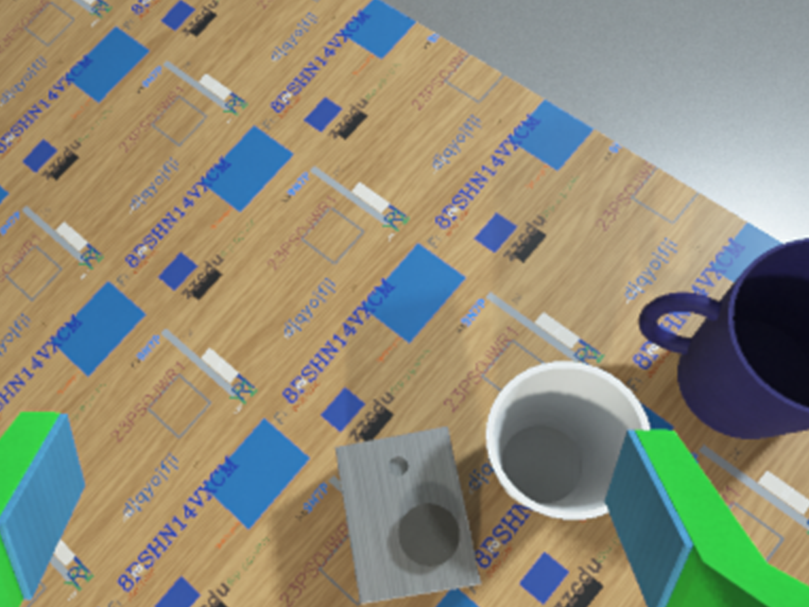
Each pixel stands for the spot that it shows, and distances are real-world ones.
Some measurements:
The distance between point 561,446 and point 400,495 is 11.0 centimetres.
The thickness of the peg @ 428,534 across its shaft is 3.1 centimetres.
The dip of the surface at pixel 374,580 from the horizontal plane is 0 degrees.
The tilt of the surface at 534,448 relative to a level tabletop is 0 degrees.
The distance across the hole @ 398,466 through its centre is 1.1 centimetres.
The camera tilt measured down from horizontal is 69 degrees.
